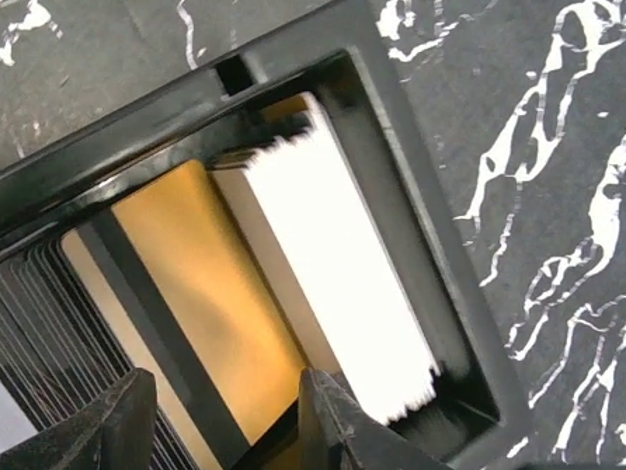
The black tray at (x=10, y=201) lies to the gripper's left.
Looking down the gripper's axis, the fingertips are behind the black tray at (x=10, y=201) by 9 mm.
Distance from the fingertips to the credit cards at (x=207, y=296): 39 mm.
